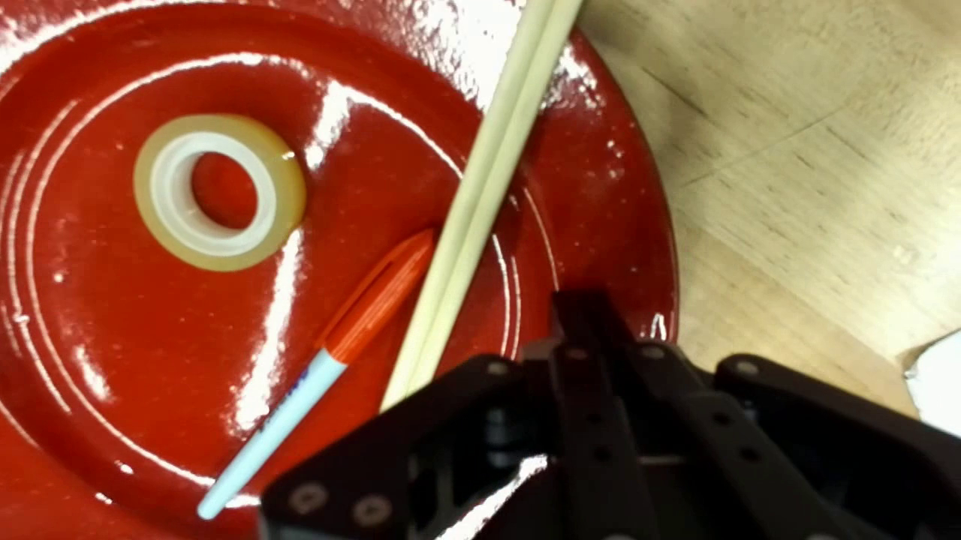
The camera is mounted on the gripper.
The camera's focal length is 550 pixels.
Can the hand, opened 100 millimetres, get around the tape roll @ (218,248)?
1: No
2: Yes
2: Yes
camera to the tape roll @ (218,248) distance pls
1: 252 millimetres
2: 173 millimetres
2: 173 millimetres
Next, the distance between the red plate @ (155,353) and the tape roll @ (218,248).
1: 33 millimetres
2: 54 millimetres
2: 54 millimetres
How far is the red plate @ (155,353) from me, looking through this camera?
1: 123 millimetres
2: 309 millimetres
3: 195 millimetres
3: 195 millimetres
